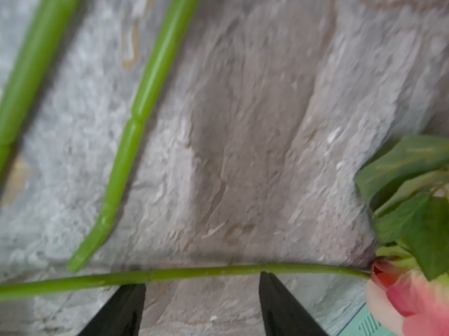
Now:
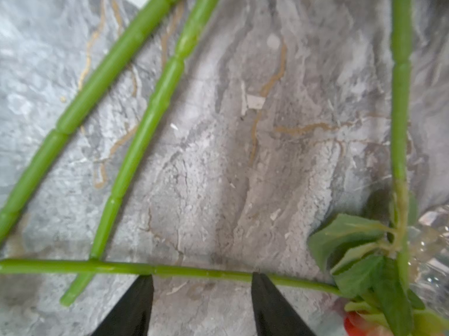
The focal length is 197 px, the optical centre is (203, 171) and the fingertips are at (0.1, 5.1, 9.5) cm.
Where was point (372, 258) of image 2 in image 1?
[421, 196]
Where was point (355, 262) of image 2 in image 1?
[403, 200]
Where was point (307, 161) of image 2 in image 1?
[382, 58]
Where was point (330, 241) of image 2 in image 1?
[377, 178]
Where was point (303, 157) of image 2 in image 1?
[380, 52]
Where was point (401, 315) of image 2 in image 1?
[440, 254]
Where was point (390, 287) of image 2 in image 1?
[429, 228]
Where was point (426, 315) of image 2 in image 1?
out of view
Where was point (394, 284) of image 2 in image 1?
[436, 223]
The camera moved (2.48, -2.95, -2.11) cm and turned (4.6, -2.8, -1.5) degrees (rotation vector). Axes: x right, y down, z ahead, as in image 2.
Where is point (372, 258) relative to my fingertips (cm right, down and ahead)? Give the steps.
Match in image 1: (421, 196)
Lens distortion: small
With the camera's turn undone = (421, 196) rotated by (-4.6, 2.8, 1.5) degrees = (446, 221)
Shift in x = 446 − 372 = 74 px
Pixels from centre = 446 − 203 = 243 px
Depth = (focal length × move right − pixels from centre × move ahead) / shift = (197 × 2.48 − 243 × (-2.11)) / 74 = (488.56 − (-512.73)) / 74 = 1001.29 / 74 = 13.5 cm
Right of the camera ≈ 11.7 cm
Down from the camera ≈ 5.6 cm
Offset = (right, down, depth) − fingertips = (11.7, 5.6, 13.5) − (0.1, 5.1, 9.5) = (11.6, 0.5, 4.0) cm
Between the fingers? no
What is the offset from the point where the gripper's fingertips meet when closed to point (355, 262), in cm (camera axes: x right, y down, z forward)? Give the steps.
Match in image 1: (403, 200)
Lens distortion: small
With the camera's turn undone = (403, 200) rotated by (-4.6, 2.8, 1.5) degrees = (426, 224)
Shift in x = 426 − 355 = 71 px
Pixels from centre = 426 − 203 = 223 px
Depth = (focal length × move right − pixels from centre × move ahead) / shift = (197 × 2.48 − 223 × (-2.11)) / 71 = (488.56 − (-470.53)) / 71 = 959.09 / 71 = 13.5 cm
Right of the camera ≈ 10.5 cm
Down from the camera ≈ 5.9 cm
Offset = (right, down, depth) − fingertips = (10.5, 5.9, 13.5) − (0.1, 5.1, 9.5) = (10.4, 0.8, 4.0) cm
Between the fingers? no
